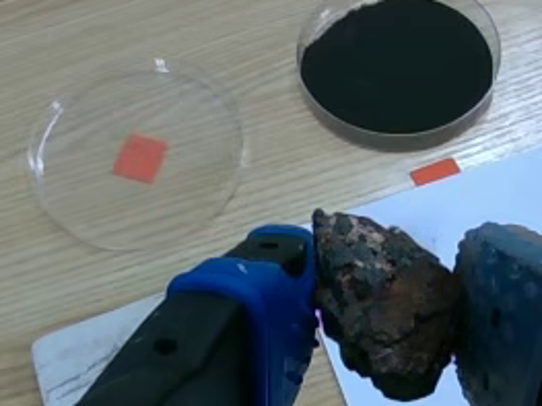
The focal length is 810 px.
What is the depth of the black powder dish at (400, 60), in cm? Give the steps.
Real size ≈ 8.7 cm
Edge pixels: (299, 63), (497, 63)
Apparent size = 497 - 299 = 198 px
Distance = focal length · real size / apparent size = 810 · 8.7 / 198 = 35.6 cm
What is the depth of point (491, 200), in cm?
33.0
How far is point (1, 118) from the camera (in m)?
0.363
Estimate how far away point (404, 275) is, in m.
0.140
